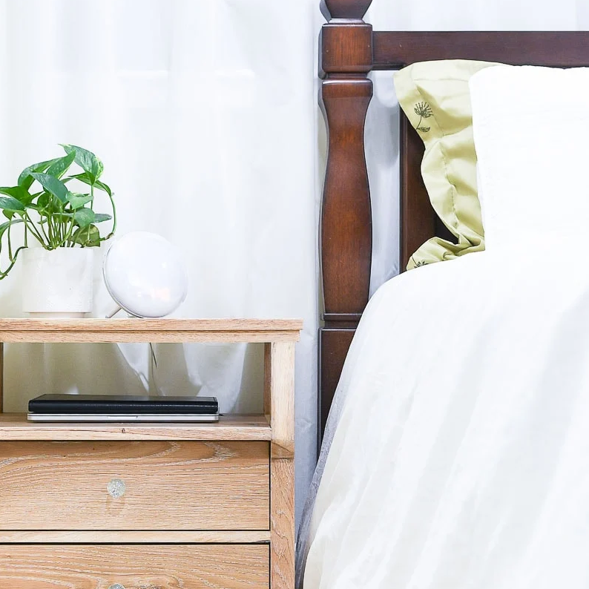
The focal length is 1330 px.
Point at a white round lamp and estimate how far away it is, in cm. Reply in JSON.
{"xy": [145, 274], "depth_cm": 205.3}
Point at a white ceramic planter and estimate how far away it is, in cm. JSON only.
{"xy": [56, 282], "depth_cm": 208.2}
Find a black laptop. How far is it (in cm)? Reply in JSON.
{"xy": [122, 409], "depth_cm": 199.1}
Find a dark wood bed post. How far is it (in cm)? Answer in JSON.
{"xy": [342, 182], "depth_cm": 225.3}
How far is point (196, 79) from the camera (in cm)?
227.7
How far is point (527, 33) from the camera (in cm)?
225.4
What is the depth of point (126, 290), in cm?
205.4
